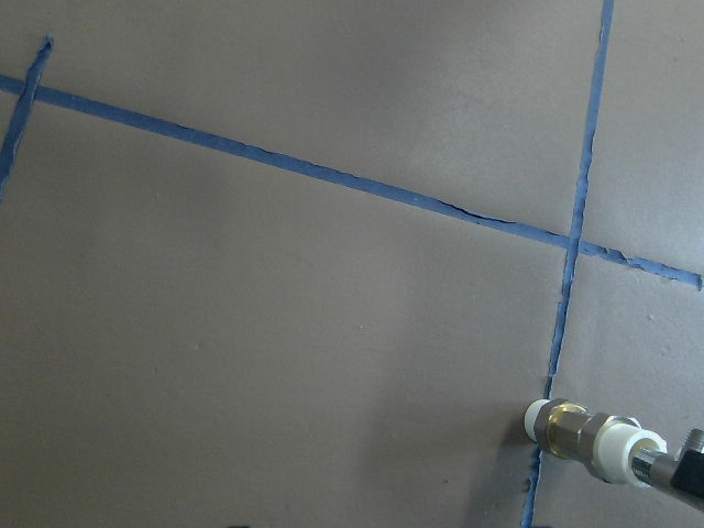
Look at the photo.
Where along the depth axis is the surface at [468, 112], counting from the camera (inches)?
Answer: 15.6 inches
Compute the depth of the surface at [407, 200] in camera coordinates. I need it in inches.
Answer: 14.9 inches
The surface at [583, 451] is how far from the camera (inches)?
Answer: 12.4 inches
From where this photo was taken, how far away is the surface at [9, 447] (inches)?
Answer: 12.1 inches
